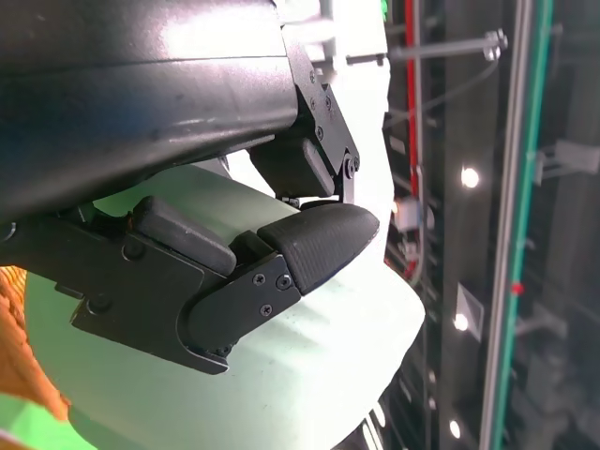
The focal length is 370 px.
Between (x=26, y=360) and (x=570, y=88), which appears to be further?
(x=570, y=88)

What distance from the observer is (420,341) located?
16.137ft

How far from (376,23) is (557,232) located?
235.7 cm

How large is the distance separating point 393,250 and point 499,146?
2338 mm

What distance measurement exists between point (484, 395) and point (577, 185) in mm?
2444

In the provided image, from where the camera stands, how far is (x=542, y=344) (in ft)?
10.86

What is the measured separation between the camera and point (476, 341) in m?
4.02

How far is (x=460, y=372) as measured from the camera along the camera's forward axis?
432.5 centimetres

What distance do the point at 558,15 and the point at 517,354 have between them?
116.43 inches

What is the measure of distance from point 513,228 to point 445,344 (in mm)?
1973

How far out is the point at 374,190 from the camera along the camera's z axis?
225.8 cm

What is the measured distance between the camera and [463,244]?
13.152ft

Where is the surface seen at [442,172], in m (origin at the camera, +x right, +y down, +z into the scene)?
(1.510, -0.589, 4.114)

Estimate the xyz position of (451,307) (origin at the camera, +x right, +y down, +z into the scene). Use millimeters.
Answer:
(1704, 963, 4333)

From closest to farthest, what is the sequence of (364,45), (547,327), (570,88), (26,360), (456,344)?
1. (26,360)
2. (364,45)
3. (570,88)
4. (547,327)
5. (456,344)

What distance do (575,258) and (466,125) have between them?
1.58 m

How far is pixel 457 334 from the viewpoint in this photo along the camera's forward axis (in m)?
4.28

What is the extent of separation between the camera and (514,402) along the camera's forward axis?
3.70 metres

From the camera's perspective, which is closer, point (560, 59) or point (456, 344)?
point (560, 59)

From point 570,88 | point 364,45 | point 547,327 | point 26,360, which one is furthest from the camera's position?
point 547,327

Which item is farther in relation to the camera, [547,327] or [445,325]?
[445,325]

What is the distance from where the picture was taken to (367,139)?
212.9cm

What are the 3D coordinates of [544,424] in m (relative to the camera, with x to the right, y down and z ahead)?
(2.230, 1.870, 3.414)
